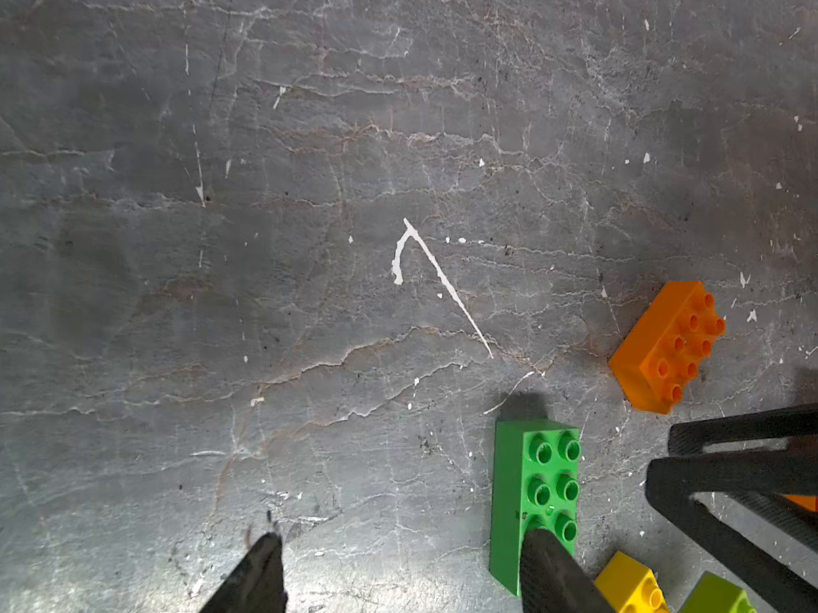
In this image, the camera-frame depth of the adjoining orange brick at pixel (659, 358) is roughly 216 millimetres.
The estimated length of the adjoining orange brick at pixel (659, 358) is 66 millimetres.
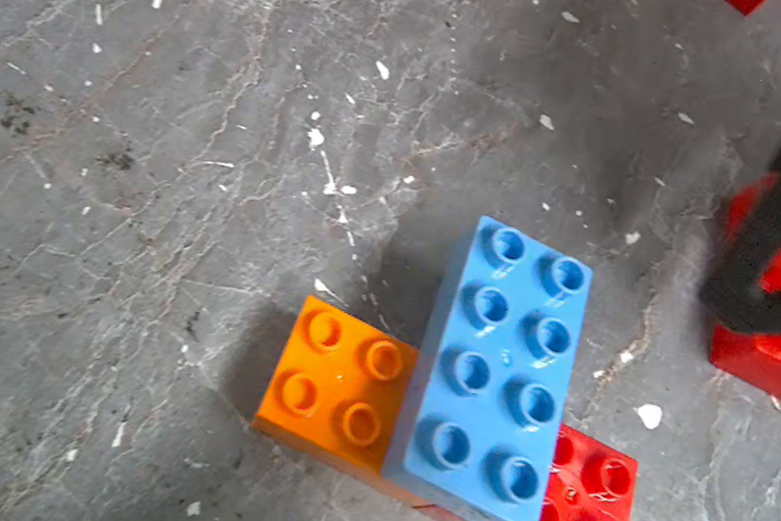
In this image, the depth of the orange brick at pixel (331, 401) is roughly 158 millimetres.
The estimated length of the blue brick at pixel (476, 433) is 66 millimetres.
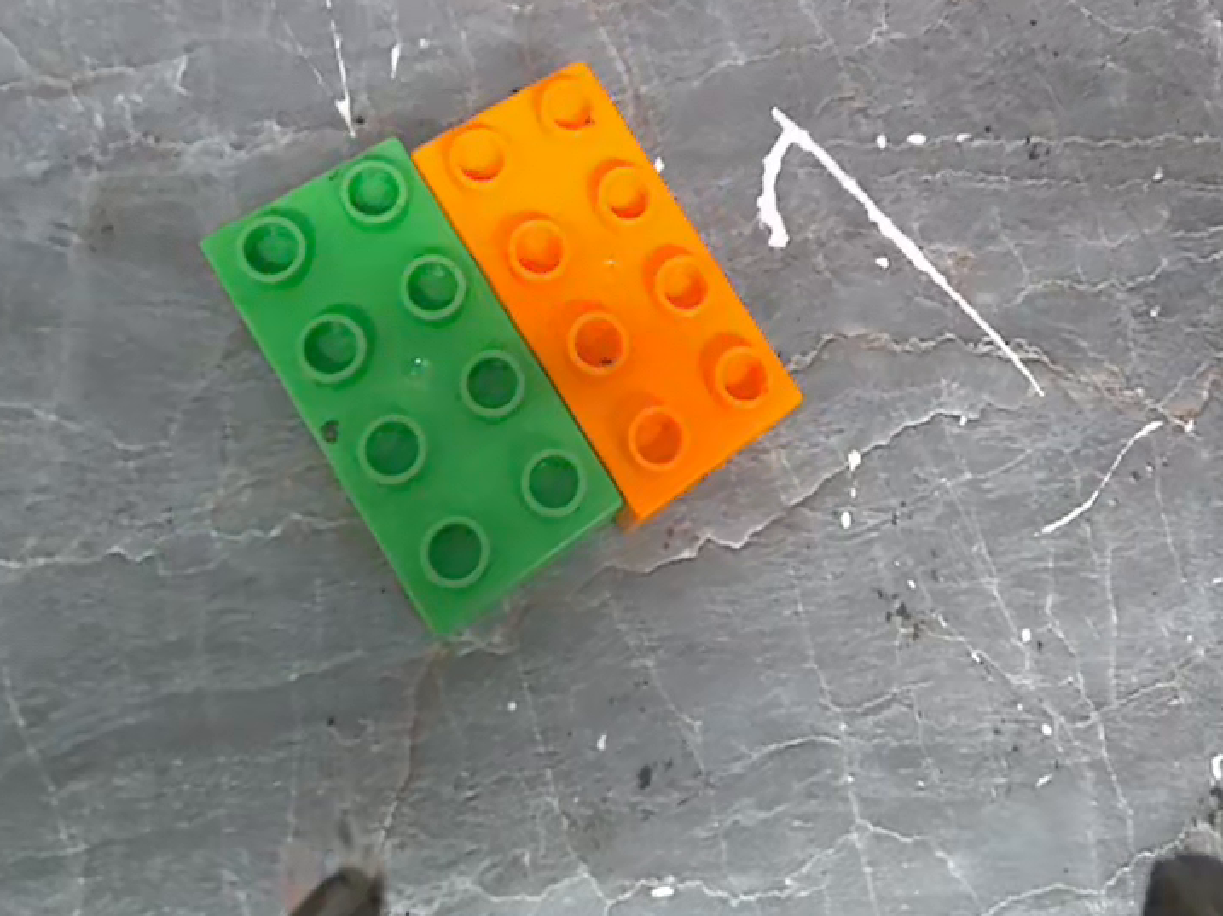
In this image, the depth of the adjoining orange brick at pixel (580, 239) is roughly 177 millimetres.
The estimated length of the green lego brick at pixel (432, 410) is 63 millimetres.
